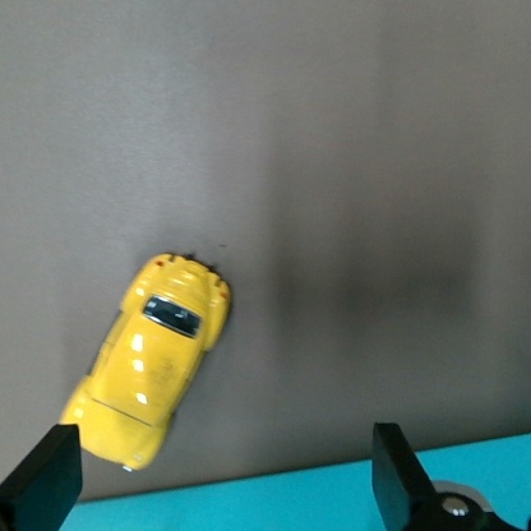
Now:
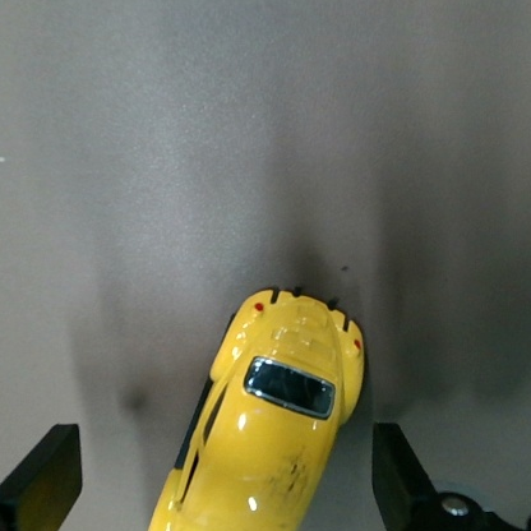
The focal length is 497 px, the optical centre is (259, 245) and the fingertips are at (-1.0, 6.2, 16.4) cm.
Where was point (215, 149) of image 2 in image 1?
[142, 154]
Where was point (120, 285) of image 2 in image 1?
[64, 240]
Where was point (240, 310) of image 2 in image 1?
[145, 265]
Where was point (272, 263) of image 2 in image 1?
[173, 236]
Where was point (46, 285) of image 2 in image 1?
[8, 234]
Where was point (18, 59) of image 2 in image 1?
[7, 69]
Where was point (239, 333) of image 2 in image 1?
[143, 279]
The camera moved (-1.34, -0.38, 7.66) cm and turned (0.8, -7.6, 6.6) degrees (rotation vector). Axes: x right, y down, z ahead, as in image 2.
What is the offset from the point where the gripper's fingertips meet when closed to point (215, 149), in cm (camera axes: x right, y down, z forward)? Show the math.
In image 1: (142, 154)
Lens distortion: small
With the camera's turn undone = (142, 154) rotated by (-0.8, 7.6, -6.6) degrees = (201, 173)
Disparity in y = 173 - 149 = 24 px
Pixels from centre = 173 - 245 = -72 px
Depth = (focal length * move down - pixels from centre * move ahead) / disparity = (497 * (-0.38) - (-72) * 7.66) / 24 = (-188.86 - (-551.52)) / 24 = 362.66 / 24 = 15.1 cm
Right of the camera = (x - centre x) * depth / focal length = (215 - 259) * 15.1 / 497 = -1.3 cm
Down from the camera = (y - centre y) * depth / focal length = (149 - 245) * 15.1 / 497 = -2.9 cm
From the fingertips = (right, down, depth) - fingertips = (-1.3, -2.9, 15.1) - (-1.0, 6.2, 16.4) = (-0.3, -9.1, -1.3) cm
Between the fingers? no
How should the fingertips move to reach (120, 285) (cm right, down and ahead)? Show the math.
In image 1: (64, 240)
Lens distortion: small
With the camera's turn undone = (64, 240) rotated by (-0.8, 7.6, -6.6) degrees = (138, 265)
Disparity in y = 265 - 285 = -20 px
Pixels from centre = 265 - 245 = 20 px
Depth = (focal length * move down - pixels from centre * move ahead) / disparity = (497 * (-0.38) - 20 * 7.66) / (-20) = (-188.86 - 153.2) / (-20) = -342.06 / (-20) = 17.1 cm
Right of the camera = (x - centre x) * depth / focal length = (120 - 259) * 17.1 / 497 = -4.8 cm
Down from the camera = (y - centre y) * depth / focal length = (285 - 245) * 17.1 / 497 = 1.4 cm
From the fingertips = (right, down, depth) - fingertips = (-4.8, 1.4, 17.1) - (-1.0, 6.2, 16.4) = (-3.8, -4.8, 0.7) cm
Between the fingers? no
